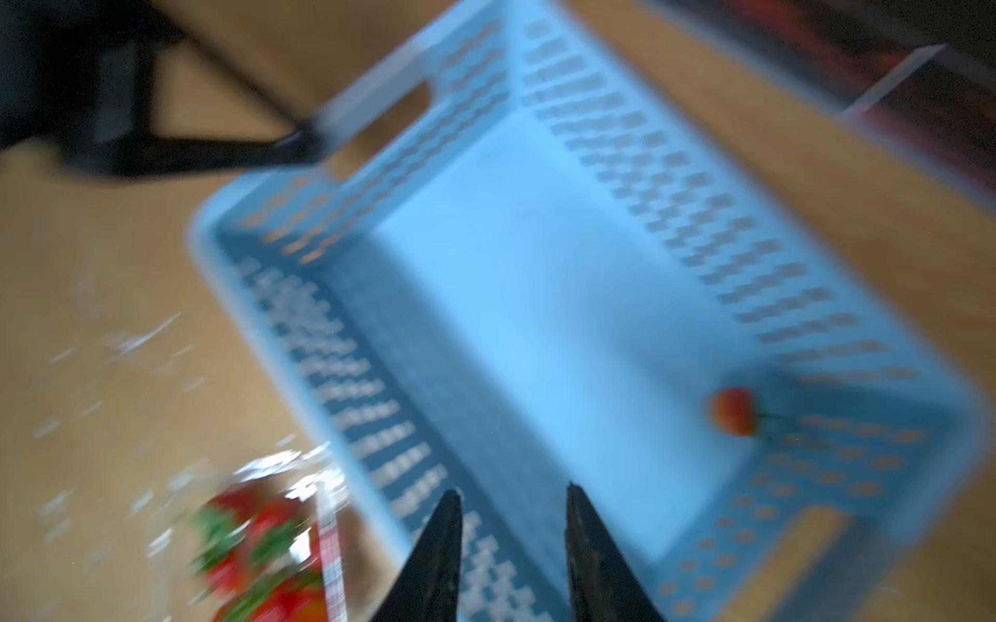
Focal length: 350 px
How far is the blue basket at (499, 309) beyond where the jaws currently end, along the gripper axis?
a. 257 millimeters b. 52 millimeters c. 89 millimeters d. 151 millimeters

d

